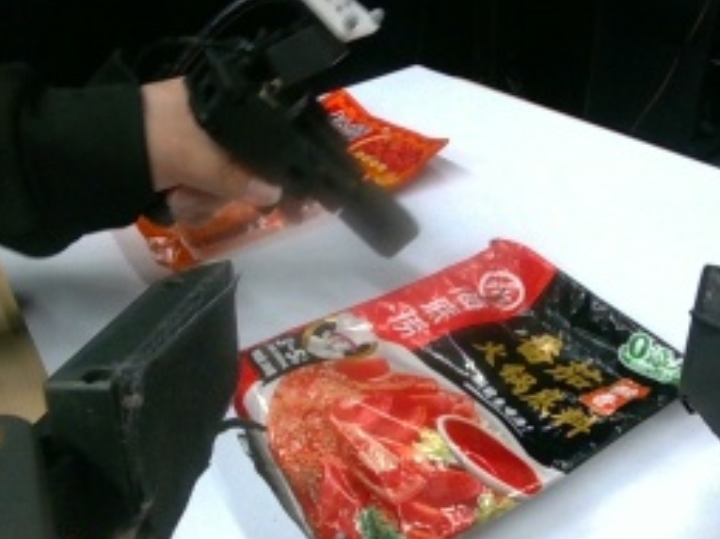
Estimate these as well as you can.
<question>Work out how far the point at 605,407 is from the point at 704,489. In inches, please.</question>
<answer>2.1 inches</answer>
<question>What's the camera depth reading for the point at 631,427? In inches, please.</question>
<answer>10.4 inches</answer>
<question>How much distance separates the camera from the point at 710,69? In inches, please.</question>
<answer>60.7 inches</answer>
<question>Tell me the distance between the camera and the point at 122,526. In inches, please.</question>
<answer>2.8 inches</answer>
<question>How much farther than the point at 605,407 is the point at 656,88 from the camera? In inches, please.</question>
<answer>48.9 inches</answer>
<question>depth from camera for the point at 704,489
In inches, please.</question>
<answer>10.3 inches</answer>
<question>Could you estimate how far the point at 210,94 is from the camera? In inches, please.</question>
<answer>11.8 inches</answer>
